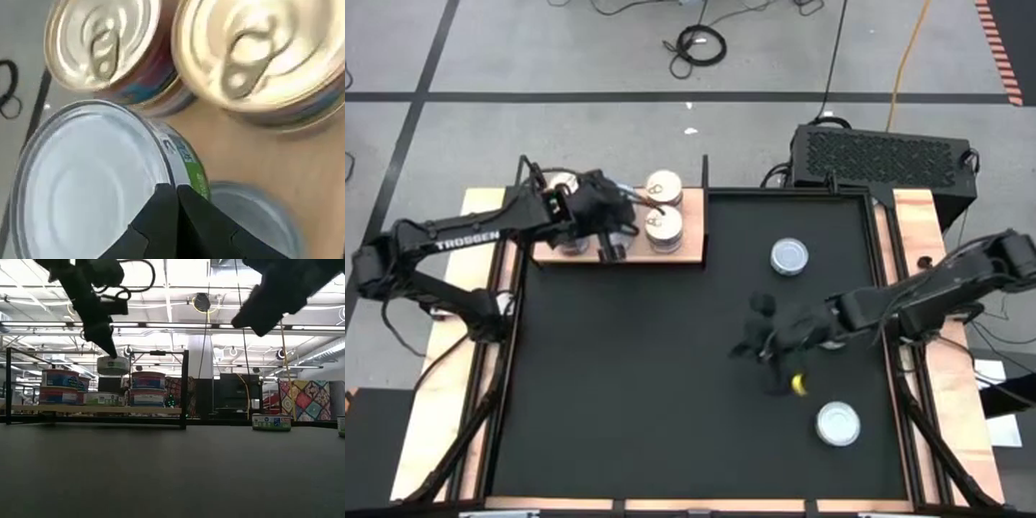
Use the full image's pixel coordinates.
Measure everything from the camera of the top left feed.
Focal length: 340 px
Would you say the spot at (202, 29) is behind the matt white lid at (88, 199), depth-wise, from the camera's view? Yes or no?
=> Yes
Find the distance between the spot at (304, 7) and the camera.
=> Roughly 14.6 centimetres
Find the distance between the spot at (202, 250) and the camera.
=> Roughly 7.4 centimetres
So how far away from us is the spot at (291, 204) in this picture?
=> Roughly 20.8 centimetres
Estimate the distance between the camera and the spot at (343, 189).
=> Roughly 19.8 centimetres
How far apart, point to point, are the matt white lid at (88, 199) and the spot at (291, 204)?
=> Roughly 13.2 centimetres
Depth-wise, which is further back, the spot at (93, 191) or the spot at (331, 214)?
=> The spot at (331, 214)
